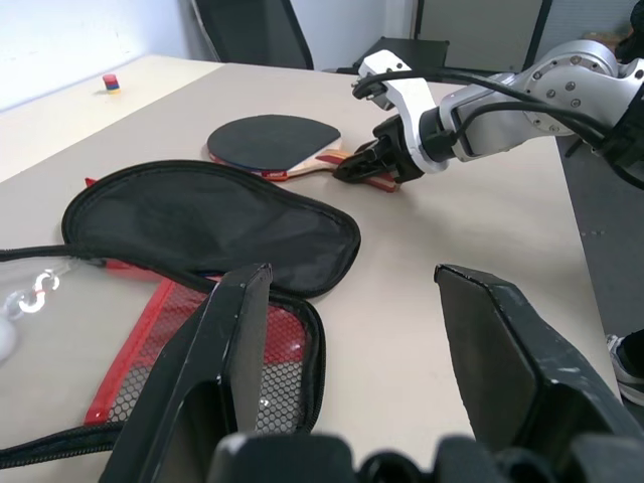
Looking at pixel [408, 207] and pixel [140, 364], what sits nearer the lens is pixel [140, 364].
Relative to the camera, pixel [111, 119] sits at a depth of 59.0 cm.
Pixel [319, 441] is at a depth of 5.9 cm.
